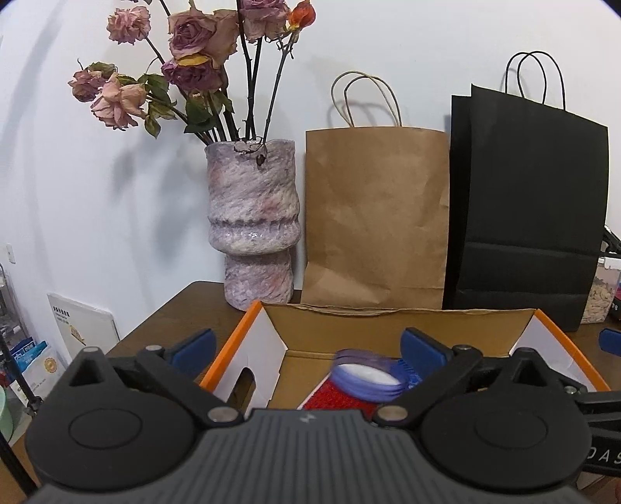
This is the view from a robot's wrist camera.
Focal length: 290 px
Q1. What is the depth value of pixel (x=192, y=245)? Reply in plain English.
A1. The estimated depth of pixel (x=192, y=245) from the camera is 53.0 centimetres.

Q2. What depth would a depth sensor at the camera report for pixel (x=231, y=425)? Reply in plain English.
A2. The distance from the camera to pixel (x=231, y=425) is 5.6 centimetres.

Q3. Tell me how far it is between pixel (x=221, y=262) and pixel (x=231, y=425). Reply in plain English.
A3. The distance separating pixel (x=221, y=262) and pixel (x=231, y=425) is roughly 49.3 centimetres.

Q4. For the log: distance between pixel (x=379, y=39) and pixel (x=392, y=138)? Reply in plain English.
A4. Between pixel (x=379, y=39) and pixel (x=392, y=138), the distance is 18.2 centimetres.

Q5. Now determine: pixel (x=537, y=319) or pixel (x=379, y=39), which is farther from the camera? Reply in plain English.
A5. Of pixel (x=537, y=319) and pixel (x=379, y=39), the more remote from the camera is pixel (x=379, y=39).

